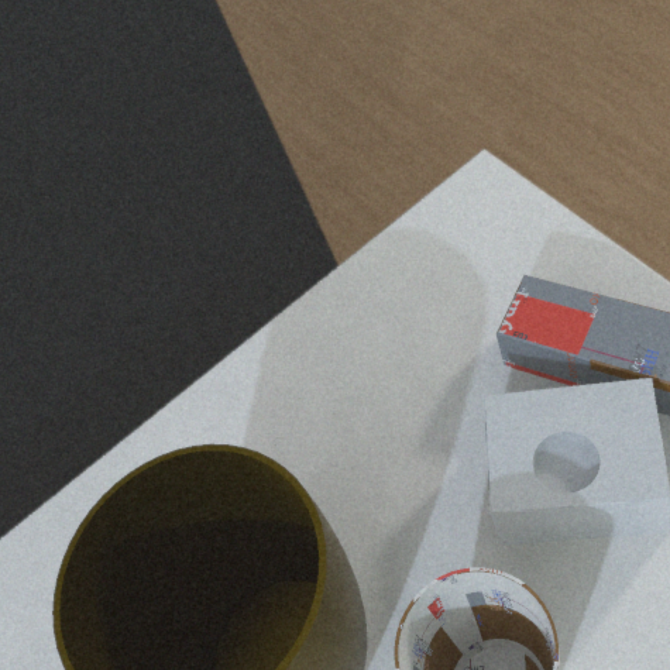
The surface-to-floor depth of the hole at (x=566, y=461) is 0.8 centimetres.
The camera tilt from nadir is 35°.
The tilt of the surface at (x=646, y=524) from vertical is 0°.
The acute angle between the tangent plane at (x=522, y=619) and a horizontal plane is 82°.
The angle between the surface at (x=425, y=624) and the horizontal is 84°.
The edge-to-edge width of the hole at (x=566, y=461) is 2.4 centimetres.
